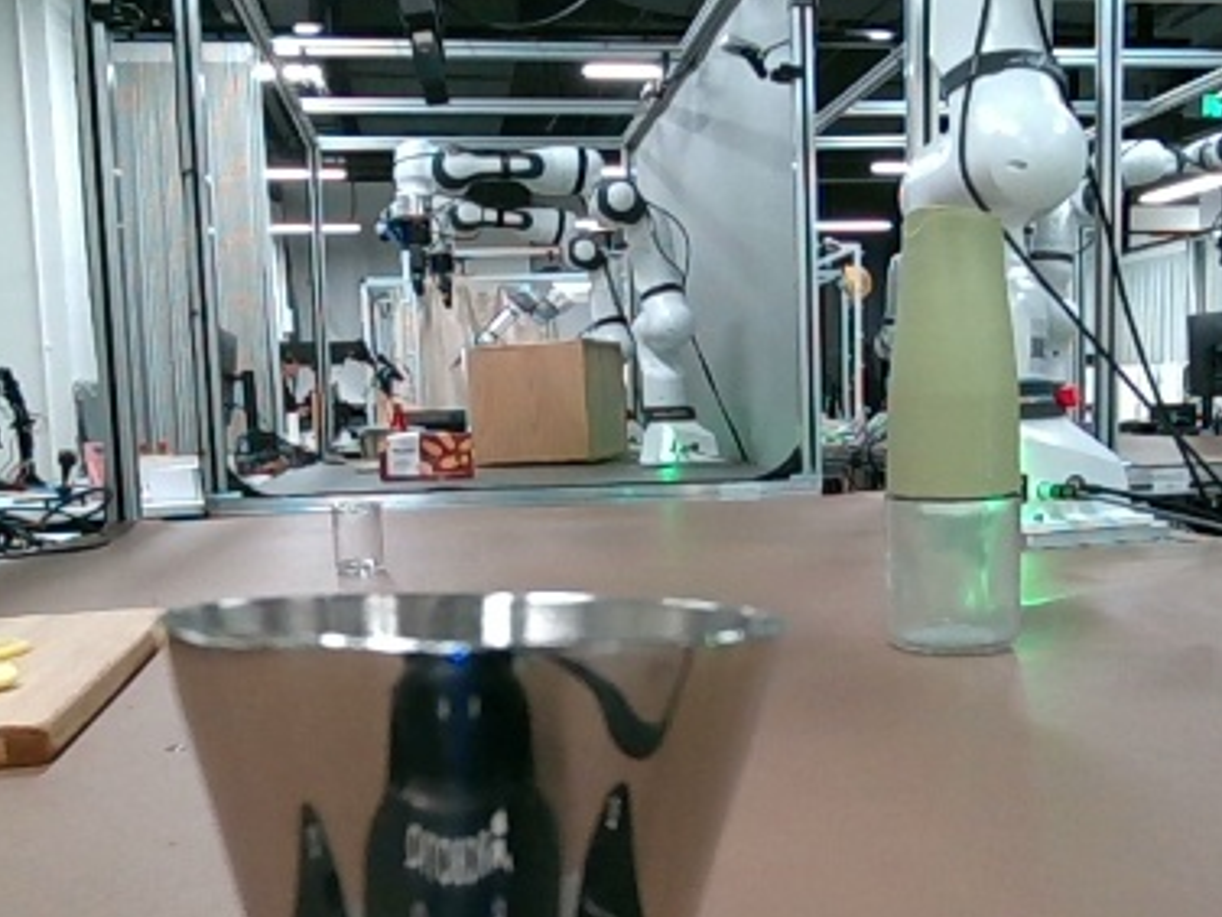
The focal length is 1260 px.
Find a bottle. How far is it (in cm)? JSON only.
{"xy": [957, 486], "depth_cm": 65.7}
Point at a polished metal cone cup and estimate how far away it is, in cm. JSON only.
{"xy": [472, 788], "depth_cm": 8.1}
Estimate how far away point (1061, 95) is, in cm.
97.7
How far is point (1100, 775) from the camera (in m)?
0.45
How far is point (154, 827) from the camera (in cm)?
42.3
